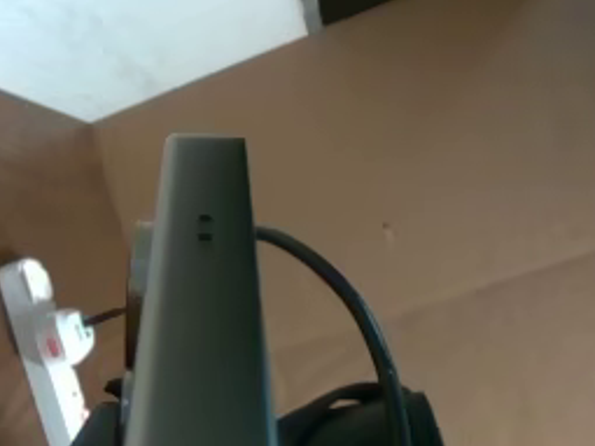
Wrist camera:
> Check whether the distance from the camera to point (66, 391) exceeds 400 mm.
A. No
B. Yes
B. Yes
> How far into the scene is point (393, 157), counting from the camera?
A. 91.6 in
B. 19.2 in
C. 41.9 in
C. 41.9 in
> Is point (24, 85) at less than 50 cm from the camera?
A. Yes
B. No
B. No
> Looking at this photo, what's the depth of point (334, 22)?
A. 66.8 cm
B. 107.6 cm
B. 107.6 cm
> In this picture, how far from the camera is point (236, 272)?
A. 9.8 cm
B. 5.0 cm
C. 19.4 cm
A. 9.8 cm
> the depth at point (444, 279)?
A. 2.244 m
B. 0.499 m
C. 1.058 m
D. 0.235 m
C. 1.058 m
